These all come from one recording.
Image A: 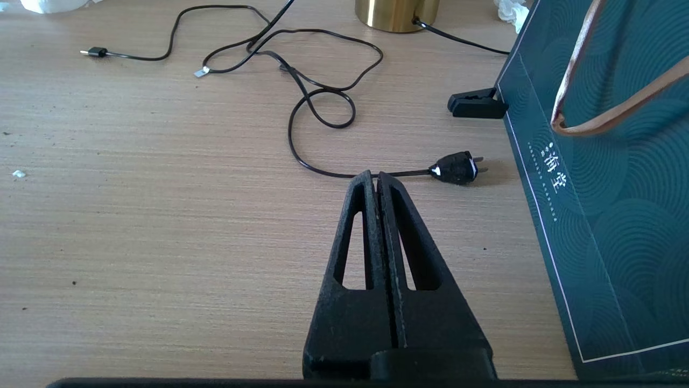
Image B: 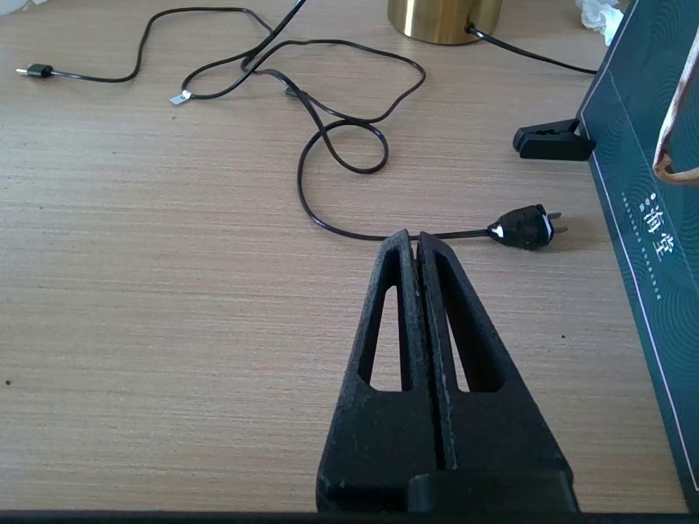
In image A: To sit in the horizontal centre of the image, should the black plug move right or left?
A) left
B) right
B) right
